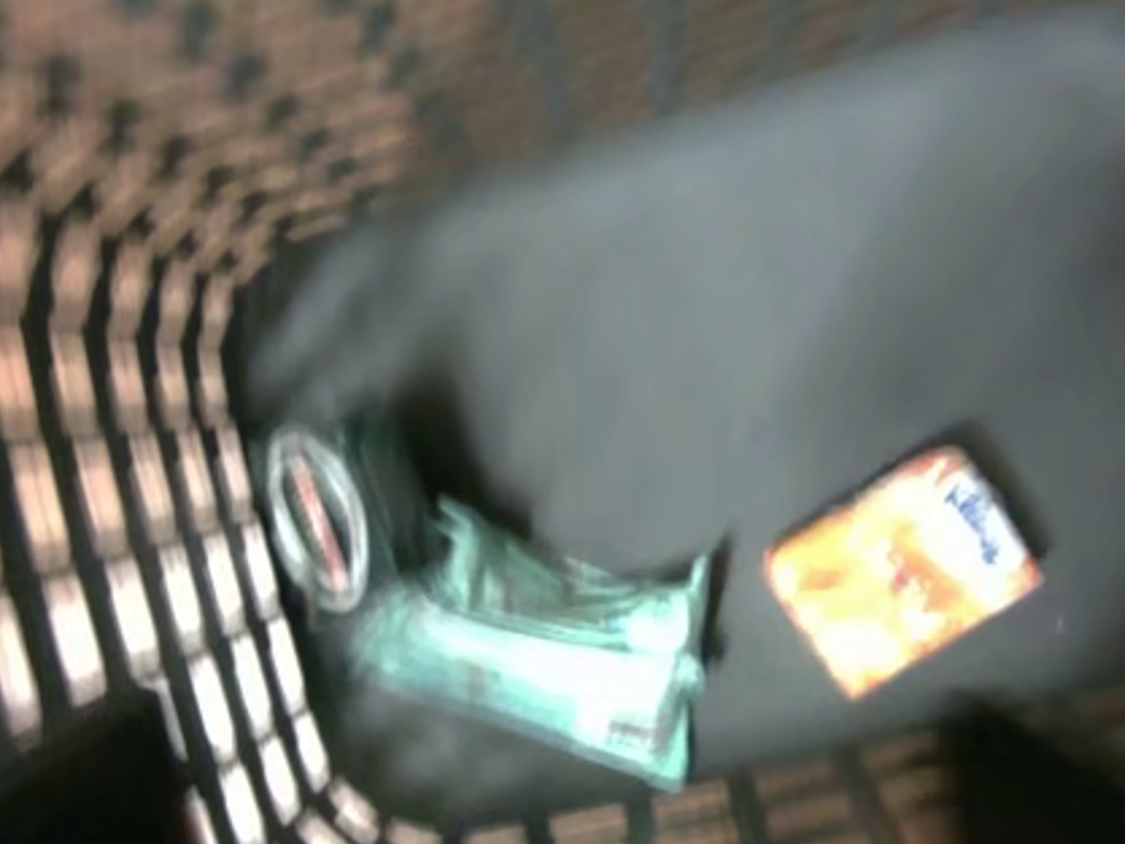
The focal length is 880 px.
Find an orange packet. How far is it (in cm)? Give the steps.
Location: (907, 564)
Edge pixels: (802, 631), (1003, 505)
Span in pixels = sqrt((1003 - 802)**2 + (631 - 505)**2) = 237 px
True span ~ 7.8 cm
Depth = focal length * true span / span in pixels = 880 * 7.8 / 237 = 29.0 cm
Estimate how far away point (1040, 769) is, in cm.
7.5
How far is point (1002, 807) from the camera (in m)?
0.079
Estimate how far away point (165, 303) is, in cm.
28.6
